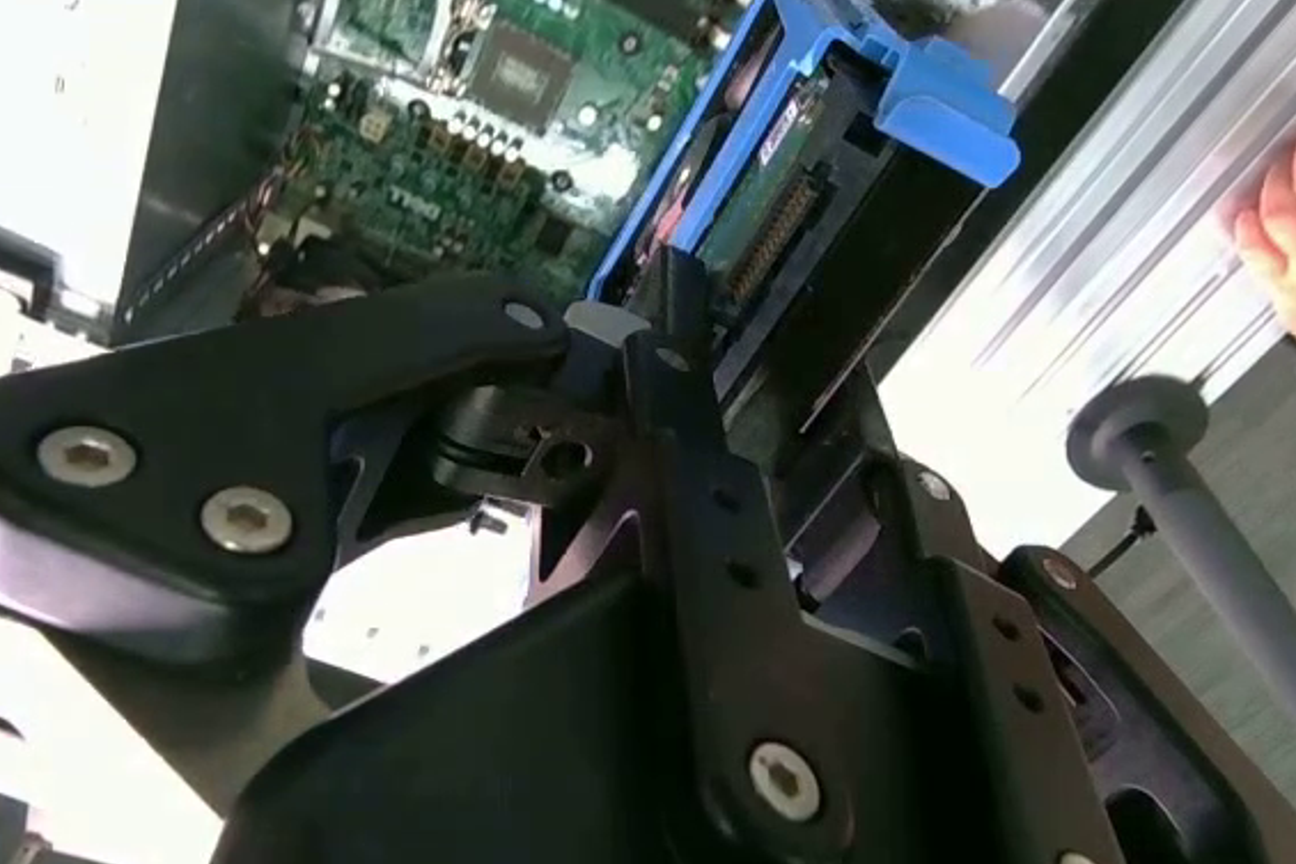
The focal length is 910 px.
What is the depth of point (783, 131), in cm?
13.6
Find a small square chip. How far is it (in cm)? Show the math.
Pixel: (521, 76)
Edges: (480, 57), (560, 97)
Span in the image = sqrt((560 - 480)^2 + (97 - 57)^2) = 89 px
True span ≈ 4.0 cm
Depth = focal length * true span / span in the image = 910 * 4.0 / 89 = 40.9 cm
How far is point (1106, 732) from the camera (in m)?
0.103
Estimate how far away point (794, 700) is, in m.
0.072
